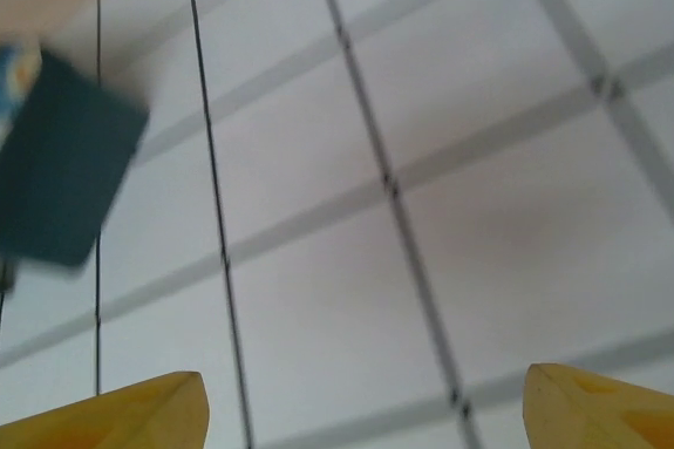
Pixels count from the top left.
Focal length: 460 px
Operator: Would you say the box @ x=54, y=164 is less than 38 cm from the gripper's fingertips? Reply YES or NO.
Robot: YES
